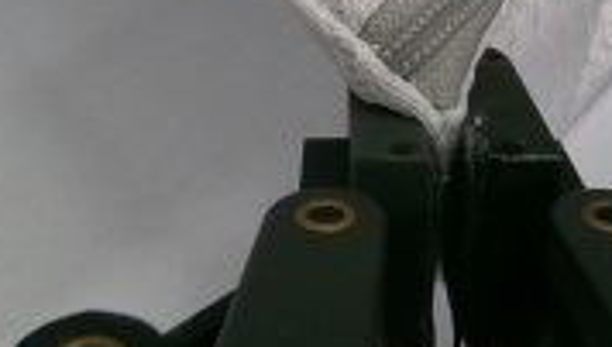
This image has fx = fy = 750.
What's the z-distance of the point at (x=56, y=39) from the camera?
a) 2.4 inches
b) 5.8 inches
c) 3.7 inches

b

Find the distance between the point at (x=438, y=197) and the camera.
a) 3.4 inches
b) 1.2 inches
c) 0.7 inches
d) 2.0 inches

a

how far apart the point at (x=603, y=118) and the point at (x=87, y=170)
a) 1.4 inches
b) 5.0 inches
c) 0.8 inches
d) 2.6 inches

b

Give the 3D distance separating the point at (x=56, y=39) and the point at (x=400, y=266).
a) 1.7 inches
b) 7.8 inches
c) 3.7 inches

c

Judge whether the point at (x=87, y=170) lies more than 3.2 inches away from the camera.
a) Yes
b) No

a

